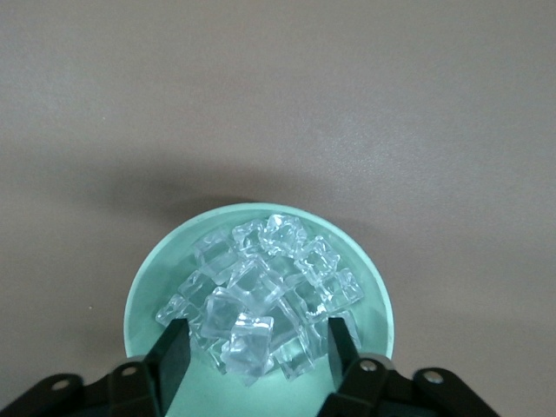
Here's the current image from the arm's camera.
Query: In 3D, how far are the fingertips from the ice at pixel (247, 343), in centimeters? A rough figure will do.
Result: Roughly 3 cm.
